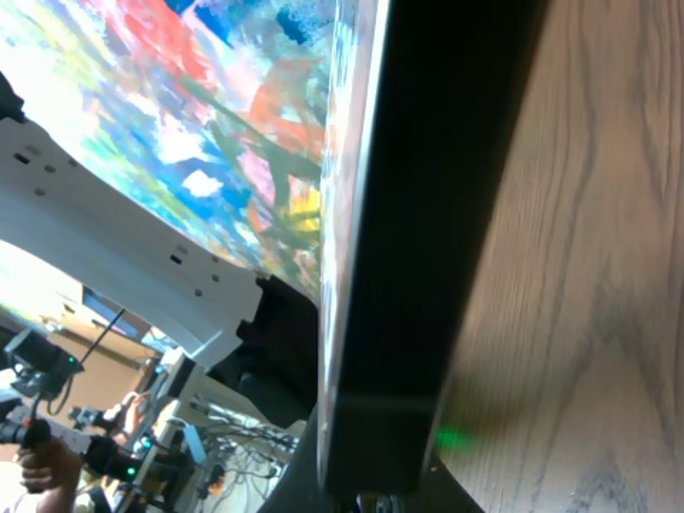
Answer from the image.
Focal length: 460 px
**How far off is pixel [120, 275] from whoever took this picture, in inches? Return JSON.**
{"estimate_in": 11.8}

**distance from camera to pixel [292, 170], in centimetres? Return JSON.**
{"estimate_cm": 113.0}

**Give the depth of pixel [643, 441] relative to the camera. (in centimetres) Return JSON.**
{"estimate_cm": 22.1}

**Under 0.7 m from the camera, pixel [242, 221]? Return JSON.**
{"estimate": false}

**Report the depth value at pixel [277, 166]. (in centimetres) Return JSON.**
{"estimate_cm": 113.6}

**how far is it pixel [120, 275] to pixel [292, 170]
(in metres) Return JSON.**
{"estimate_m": 0.859}

